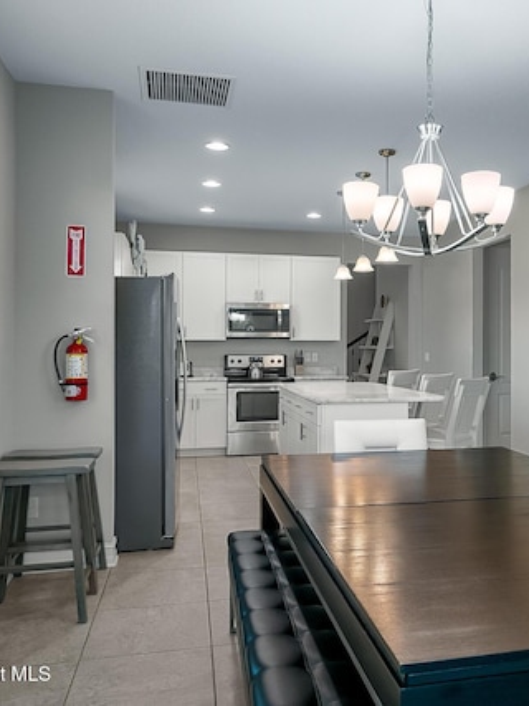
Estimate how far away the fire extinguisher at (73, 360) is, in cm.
330.1
